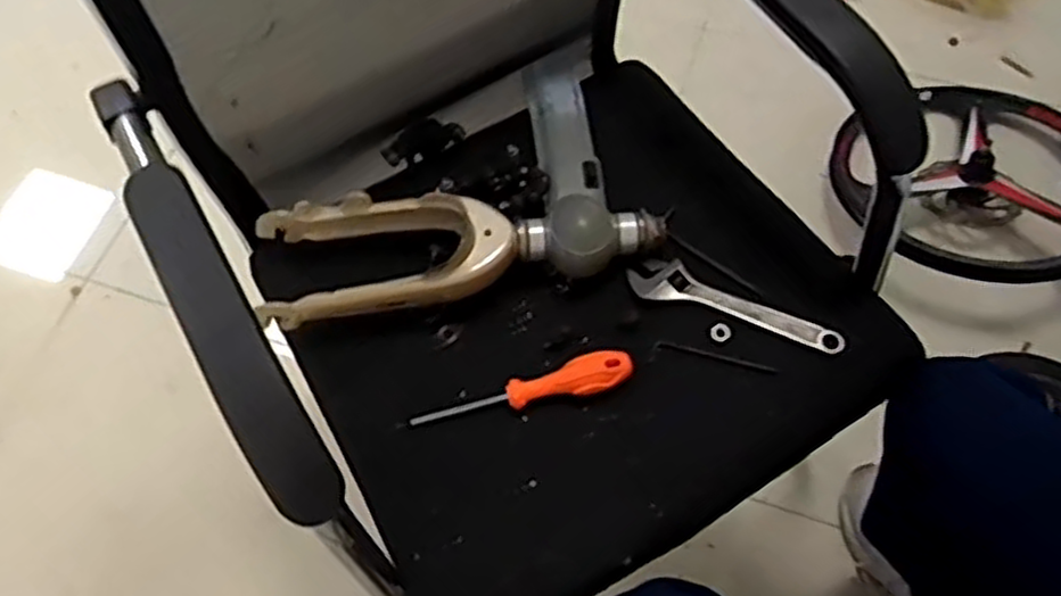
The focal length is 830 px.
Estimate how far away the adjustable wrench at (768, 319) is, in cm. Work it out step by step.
Opposite edges: (627, 272), (843, 337)
Actual span parallel to the image plane ≈ 20.0 cm
Span in the image = √((843 − 627)² + (337 − 272)²) = 226 px
Distance from the camera = focal length × actual span / span in the image = 830 × 20.0 / 226 = 73.5 cm
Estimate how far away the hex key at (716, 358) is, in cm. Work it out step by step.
Opposite edges: (654, 343), (779, 371)
Actual span parallel to the image plane ≈ 10.9 cm
Span in the image = √((779 − 654)² + (371 − 343)²) = 128 px
Distance from the camera = focal length × actual span / span in the image = 830 × 10.9 / 128 = 70.7 cm
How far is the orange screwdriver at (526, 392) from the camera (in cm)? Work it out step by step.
Opposite edges: (411, 427), (630, 355)
Actual span parallel to the image plane ≈ 19.5 cm
Span in the image = √((630 − 411)² + (427 − 355)²) = 231 px
Distance from the camera = focal length × actual span / span in the image = 830 × 19.5 / 231 = 70.1 cm
